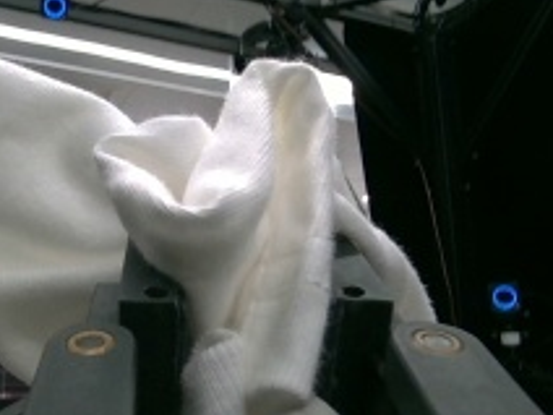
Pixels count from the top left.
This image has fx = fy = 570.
* **the surface at (356, 317) distance to camera:** 84 millimeters
* **real distance the surface at (290, 327) to the surface at (225, 270):** 14 millimeters
* **depth of the surface at (290, 327):** 84 millimeters
* **the surface at (517, 95) depth estimate:** 1628 millimeters
* **the surface at (225, 270) distance from viewpoint:** 90 millimeters
* **lens-to-surface at (50, 382) distance:** 61 millimeters
* **greater camera distance (the surface at (209, 387), the surface at (455, 152)):** the surface at (455, 152)
